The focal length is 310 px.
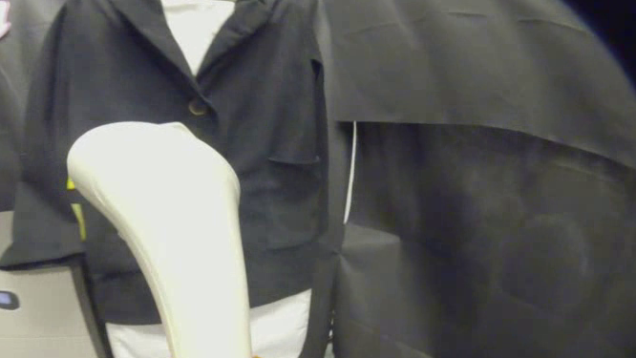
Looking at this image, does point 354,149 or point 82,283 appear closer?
point 82,283

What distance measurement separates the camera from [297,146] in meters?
0.468

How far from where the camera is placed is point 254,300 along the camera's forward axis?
0.416 metres

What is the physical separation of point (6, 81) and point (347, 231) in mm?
1295

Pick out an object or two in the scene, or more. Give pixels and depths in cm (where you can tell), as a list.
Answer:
- white garment steamer (175, 273)
- dark jacket (260, 101): 43.2 cm

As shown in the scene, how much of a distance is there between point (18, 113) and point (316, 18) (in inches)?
43.61

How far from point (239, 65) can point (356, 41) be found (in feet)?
2.273

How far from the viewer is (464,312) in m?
0.740

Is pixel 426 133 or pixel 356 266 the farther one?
pixel 356 266

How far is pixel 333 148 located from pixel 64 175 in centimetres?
86.8

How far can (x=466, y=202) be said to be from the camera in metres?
0.750

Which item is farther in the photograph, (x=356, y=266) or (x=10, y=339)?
(x=356, y=266)

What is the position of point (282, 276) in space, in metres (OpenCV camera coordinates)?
(-0.051, 0.171, 0.450)

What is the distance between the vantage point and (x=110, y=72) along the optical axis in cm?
31.4

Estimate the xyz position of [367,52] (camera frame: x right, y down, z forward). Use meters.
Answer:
(0.193, -0.477, 0.918)

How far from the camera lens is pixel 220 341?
0.307 ft

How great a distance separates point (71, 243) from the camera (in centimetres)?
29.1

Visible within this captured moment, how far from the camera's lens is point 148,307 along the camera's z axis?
0.316 metres
